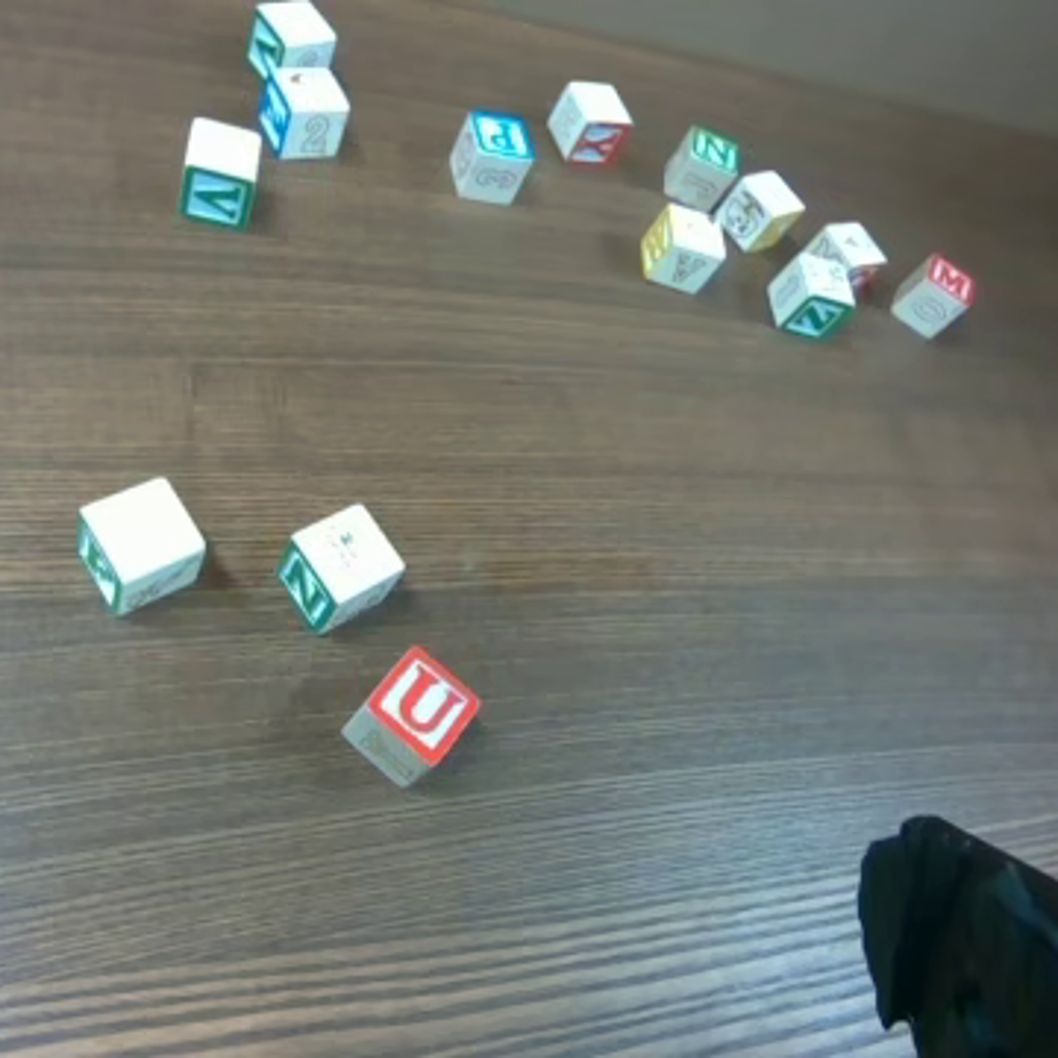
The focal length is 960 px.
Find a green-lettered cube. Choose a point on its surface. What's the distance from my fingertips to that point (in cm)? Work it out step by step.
Where the fingertips would meet: at (423, 869), depth ~ 9.5 cm
Green-lettered cube: at (342, 562), depth ~ 32.2 cm
Ahead = object depth - fingertip depth = 32.2 - 9.5 = 22.7 cm
Right of the fingertips ~ -3.0 cm
Down from the fingertips ~ -2.3 cm
Straight-line distance = sqrt(ahead**2 + right**2 + down**2) = sqrt(22.7**2 + (-3.0)**2 + (-2.3)**2) = 23.0 cm
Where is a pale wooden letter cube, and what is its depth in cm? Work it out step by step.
Pixel: (680, 251)
Edges: (666, 283), (701, 212)
Size in the image = sqrt((701 - 666)**2 + (283 - 212)**2) = 79 px
Physical size ~ 3.9 cm
Depth = focal length * physical size / size in the image = 960 * 3.9 / 79 = 47.4 cm
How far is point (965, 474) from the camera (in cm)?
51.1
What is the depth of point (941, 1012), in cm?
8.7
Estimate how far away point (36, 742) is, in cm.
29.1
